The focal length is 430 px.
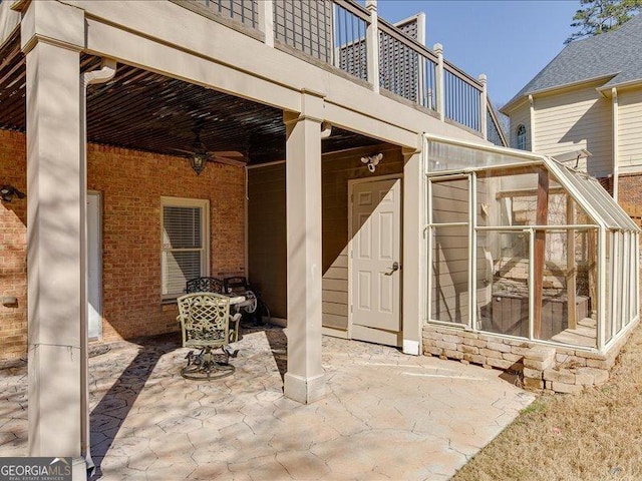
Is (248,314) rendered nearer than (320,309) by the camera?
No

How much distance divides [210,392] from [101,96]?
3.27m

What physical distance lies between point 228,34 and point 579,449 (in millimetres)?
4415

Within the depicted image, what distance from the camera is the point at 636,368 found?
494 cm

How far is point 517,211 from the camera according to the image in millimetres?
5484

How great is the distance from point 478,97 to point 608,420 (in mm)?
6010

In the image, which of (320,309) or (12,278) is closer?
(320,309)

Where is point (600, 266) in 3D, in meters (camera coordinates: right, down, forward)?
(3.06, 0.28, 4.68)

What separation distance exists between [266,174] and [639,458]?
22.2 ft

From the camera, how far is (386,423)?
12.7 ft

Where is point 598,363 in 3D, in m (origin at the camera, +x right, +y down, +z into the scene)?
(3.03, 1.34, 4.68)

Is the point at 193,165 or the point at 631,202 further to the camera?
the point at 631,202

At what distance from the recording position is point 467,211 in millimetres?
5832

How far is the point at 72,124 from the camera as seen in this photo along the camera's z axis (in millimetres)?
2707

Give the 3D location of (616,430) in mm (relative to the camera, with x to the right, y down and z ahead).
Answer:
(2477, 1594, 3586)

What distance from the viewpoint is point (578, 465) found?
10.1 ft

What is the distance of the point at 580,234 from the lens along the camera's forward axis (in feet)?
17.6

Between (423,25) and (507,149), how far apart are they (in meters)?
2.63

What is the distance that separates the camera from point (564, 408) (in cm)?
409

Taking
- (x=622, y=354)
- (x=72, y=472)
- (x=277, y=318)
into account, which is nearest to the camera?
(x=72, y=472)

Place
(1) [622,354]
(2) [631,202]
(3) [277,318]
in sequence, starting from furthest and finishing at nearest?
(2) [631,202]
(3) [277,318]
(1) [622,354]

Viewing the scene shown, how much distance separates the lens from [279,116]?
5184 mm

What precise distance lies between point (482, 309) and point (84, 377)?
15.2 ft
